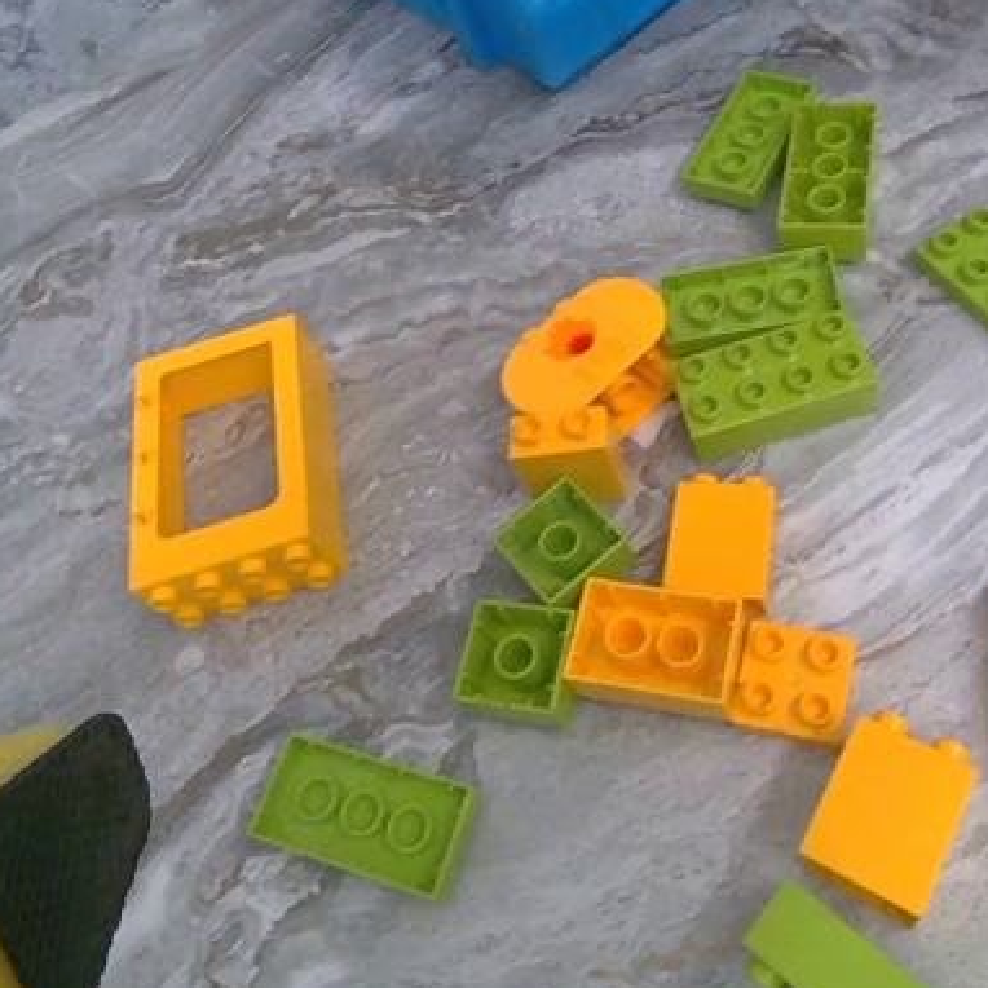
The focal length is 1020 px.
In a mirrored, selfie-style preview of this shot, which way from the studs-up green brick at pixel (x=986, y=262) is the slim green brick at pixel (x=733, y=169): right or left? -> right
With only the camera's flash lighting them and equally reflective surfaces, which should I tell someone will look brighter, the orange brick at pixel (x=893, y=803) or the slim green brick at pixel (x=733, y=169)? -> the orange brick
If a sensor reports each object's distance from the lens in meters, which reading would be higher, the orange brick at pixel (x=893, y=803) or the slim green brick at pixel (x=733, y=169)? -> the slim green brick
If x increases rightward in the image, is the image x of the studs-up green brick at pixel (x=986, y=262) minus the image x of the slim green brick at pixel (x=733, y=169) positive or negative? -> positive
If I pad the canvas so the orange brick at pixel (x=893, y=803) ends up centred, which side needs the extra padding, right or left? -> right
